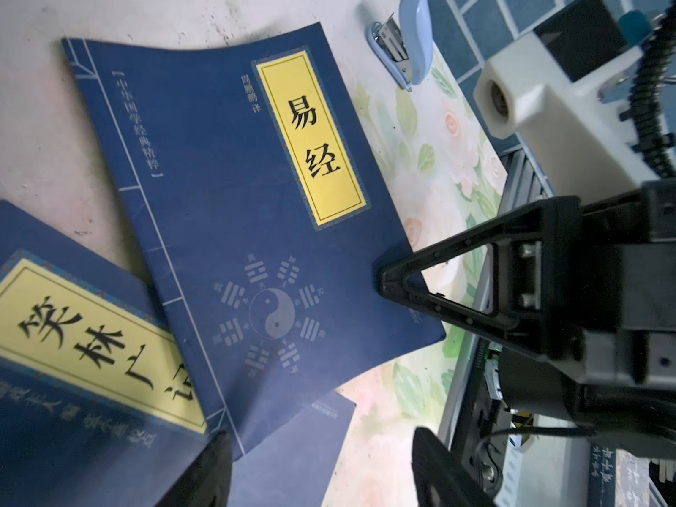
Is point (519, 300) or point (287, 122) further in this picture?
point (287, 122)

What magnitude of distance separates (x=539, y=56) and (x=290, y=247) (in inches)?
5.09

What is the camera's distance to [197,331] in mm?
120

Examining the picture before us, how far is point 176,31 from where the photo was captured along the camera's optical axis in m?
0.16

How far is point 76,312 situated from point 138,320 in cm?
2.1

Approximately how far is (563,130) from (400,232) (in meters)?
0.08

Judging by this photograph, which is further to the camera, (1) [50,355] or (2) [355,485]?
(2) [355,485]

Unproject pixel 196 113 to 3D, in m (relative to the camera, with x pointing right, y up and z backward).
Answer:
(-0.072, 0.065, -0.145)

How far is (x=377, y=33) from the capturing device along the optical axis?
26.8 centimetres

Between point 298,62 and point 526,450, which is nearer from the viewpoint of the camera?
point 298,62

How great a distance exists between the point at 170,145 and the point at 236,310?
8.0 centimetres

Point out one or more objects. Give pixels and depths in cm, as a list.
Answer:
- light blue stapler [404, 48]: 26.5 cm
- yin-yang cover [233, 198]: 14.3 cm

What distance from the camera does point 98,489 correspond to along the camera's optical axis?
0.317 ft

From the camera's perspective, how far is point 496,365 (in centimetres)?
28.1

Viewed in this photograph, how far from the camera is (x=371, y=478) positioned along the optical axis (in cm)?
18.5

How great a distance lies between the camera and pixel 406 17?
0.24 m

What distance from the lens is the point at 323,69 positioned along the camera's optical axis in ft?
0.60

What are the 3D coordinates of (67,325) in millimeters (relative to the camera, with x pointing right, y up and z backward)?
(-104, -26, -101)
